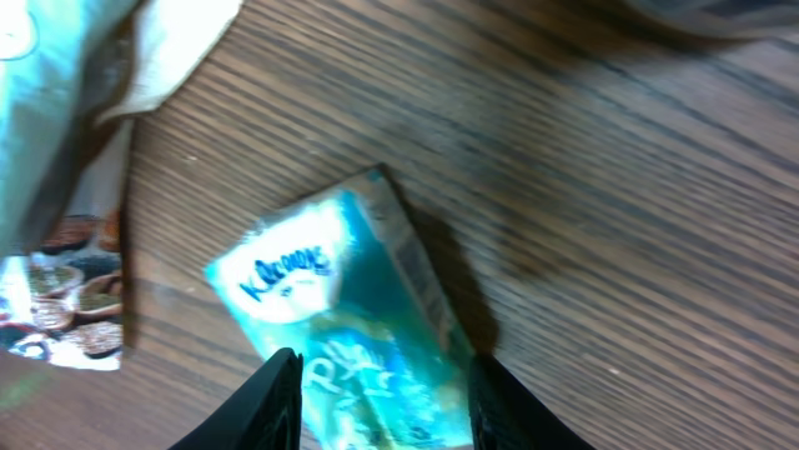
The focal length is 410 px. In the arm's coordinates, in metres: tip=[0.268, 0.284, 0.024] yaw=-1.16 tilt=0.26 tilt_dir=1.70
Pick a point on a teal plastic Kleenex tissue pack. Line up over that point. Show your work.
Teal plastic Kleenex tissue pack: at (326, 285)
Going straight down, the gripper lands at: (404, 347)
Gap right in the image ≈ -0.020 m
Gap up in the image ≈ 0.015 m
Image right, in the arm's axes = (cos(yaw), sin(yaw)) = (cos(-1.16), sin(-1.16)) = (0.399, -0.917)
Image up, in the arm's axes = (-sin(yaw), cos(yaw)) = (0.917, 0.399)
Move = gap right × image right + gap up × image up = -0.020 × (0.399, -0.917) + 0.015 × (0.917, 0.399) = (0.006, 0.024) m
Target = tip + move = (0.268, 0.284) + (0.006, 0.024) = (0.274, 0.308) m
Distance to move = √(0.006² + 0.024²) = 0.025 m
Already lined up (within 0.02 m)? 0.025 ≥ 0.02, so no
